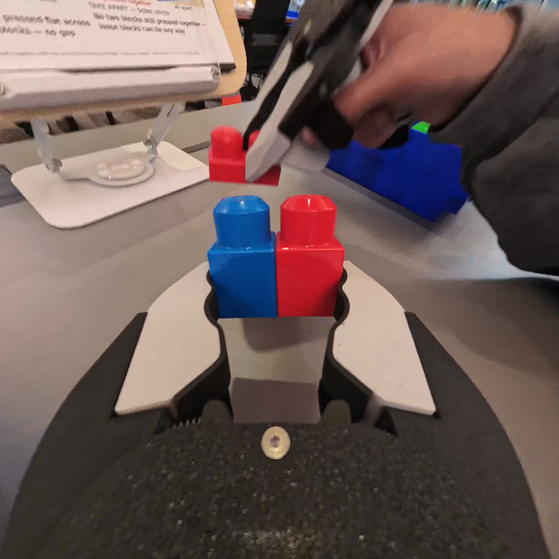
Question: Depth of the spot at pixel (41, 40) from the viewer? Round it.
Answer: 7 in

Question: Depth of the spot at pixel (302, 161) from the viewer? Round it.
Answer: 8 in

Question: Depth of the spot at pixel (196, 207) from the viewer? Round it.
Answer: 13 in

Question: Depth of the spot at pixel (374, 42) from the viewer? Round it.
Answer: 6 in

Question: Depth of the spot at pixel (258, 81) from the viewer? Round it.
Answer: 126 in

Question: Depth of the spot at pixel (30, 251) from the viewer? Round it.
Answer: 10 in

